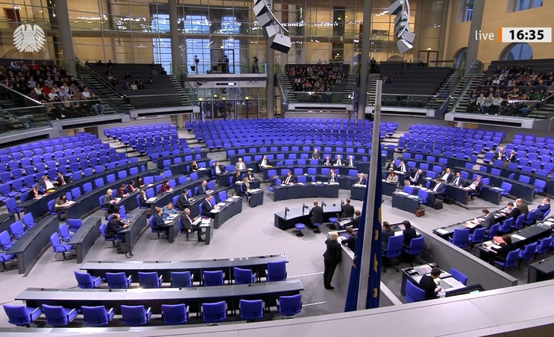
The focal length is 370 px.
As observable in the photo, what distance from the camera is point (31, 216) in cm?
1083

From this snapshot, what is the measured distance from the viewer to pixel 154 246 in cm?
1102

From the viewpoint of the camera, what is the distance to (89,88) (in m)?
24.5

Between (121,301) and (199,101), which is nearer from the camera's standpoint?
(121,301)

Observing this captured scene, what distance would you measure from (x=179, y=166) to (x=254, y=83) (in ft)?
56.7

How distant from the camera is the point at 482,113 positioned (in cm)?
2314

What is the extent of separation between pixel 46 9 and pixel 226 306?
28.9 meters

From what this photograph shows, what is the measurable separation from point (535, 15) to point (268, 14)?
72.2 feet

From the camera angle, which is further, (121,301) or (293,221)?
(293,221)

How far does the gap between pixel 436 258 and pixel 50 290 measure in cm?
864

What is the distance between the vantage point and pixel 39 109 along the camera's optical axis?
1767cm

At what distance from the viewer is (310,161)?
17.9m

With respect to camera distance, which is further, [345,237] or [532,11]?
[532,11]

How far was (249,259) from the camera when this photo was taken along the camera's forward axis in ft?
28.3

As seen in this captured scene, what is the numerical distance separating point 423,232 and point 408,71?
25.5m

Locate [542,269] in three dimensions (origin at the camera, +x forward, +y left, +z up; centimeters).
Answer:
(772, -556, -211)

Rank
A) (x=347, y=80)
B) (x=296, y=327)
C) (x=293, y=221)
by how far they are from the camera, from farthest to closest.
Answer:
(x=347, y=80), (x=293, y=221), (x=296, y=327)

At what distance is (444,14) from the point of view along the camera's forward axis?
34875mm

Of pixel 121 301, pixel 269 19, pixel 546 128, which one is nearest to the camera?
pixel 121 301

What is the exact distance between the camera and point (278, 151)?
20500 mm

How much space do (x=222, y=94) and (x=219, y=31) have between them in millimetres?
5503

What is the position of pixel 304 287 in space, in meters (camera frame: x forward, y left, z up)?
(8.83, -0.66, -2.84)

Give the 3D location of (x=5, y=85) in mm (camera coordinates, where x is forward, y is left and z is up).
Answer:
(18656, 13698, 4188)
